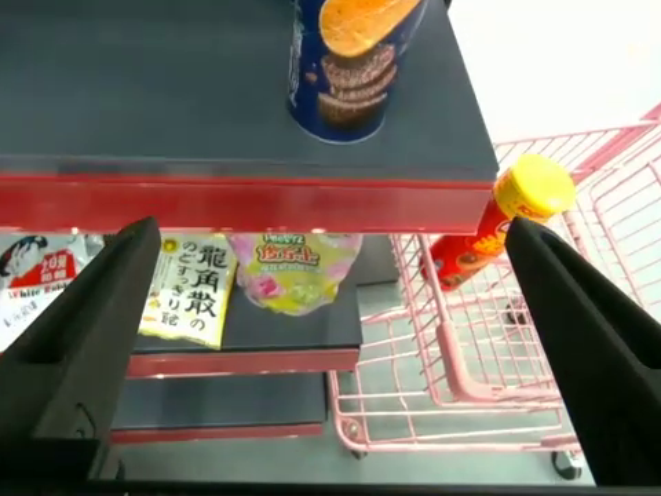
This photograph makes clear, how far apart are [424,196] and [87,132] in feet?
0.711

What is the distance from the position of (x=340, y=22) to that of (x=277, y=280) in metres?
0.429

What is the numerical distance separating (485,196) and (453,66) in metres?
0.109

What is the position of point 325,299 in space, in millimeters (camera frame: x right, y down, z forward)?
(-10, 77, 670)

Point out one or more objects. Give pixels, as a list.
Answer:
- leaning red yellow-lidded tube (504, 214)

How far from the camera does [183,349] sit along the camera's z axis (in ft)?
2.041

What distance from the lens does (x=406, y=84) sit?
32.8 cm

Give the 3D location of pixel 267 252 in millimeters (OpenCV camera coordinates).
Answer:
(-82, 7, 574)

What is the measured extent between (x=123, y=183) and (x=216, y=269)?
411mm

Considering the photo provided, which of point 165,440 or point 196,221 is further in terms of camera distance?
point 165,440

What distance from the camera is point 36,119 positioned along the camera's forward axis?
268 mm

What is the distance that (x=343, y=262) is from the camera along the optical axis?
0.577 m

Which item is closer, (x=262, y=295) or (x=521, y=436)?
(x=262, y=295)

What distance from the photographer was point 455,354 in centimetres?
45.7

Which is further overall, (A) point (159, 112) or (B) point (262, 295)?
(B) point (262, 295)

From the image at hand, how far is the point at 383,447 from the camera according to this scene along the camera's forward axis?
3.239 feet

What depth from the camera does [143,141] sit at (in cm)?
27.1

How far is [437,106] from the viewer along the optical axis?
32.3 cm
